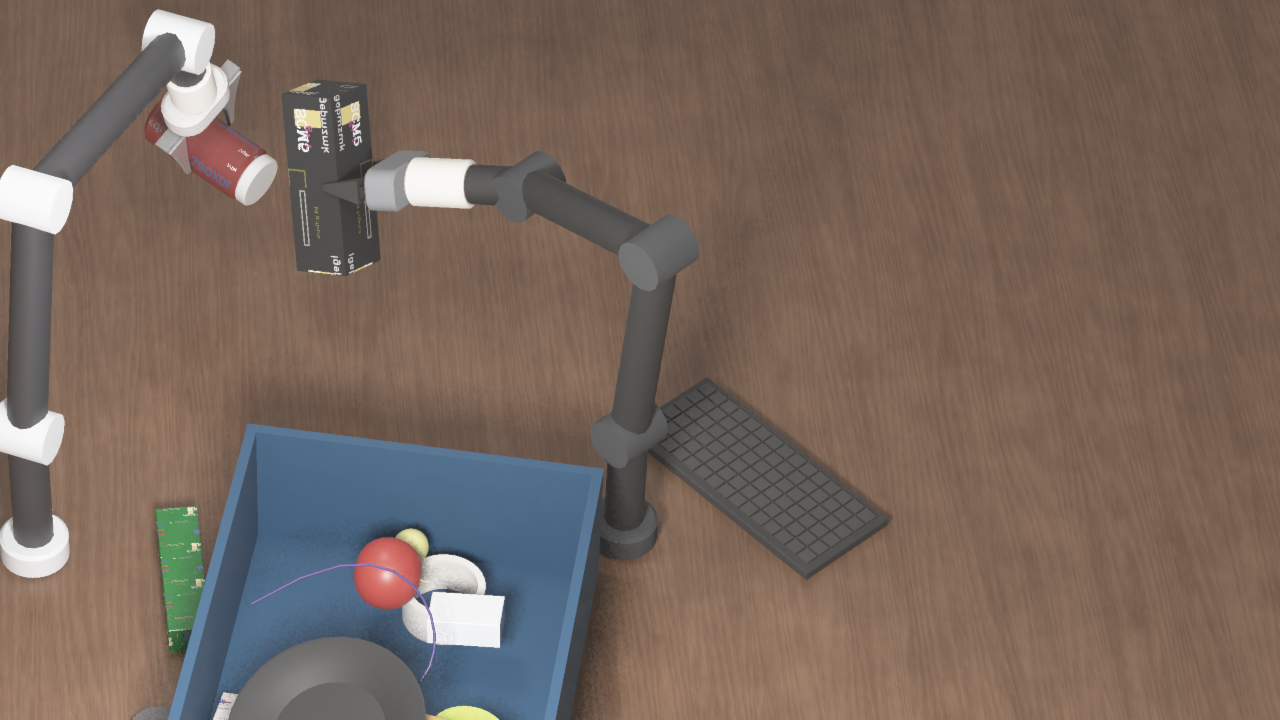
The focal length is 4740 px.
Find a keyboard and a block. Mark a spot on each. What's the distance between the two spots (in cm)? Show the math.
Keyboard: at (762, 480), depth ≈ 545.4 cm
Block: at (466, 619), depth ≈ 518.6 cm
Difference in the image plane ≈ 36.1 cm
Depth difference = 545.4 - 518.6 = 26.8 cm
Total distance = √(difference in the image plane² + depth difference²) = √(36.1² + 26.8²) = 45.0 cm
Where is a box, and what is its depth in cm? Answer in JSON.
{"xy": [180, 571], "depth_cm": 528.8}
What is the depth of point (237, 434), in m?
5.49
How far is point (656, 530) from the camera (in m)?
5.38
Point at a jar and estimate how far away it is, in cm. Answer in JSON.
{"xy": [222, 158], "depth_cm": 551.8}
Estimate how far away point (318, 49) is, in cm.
597.1
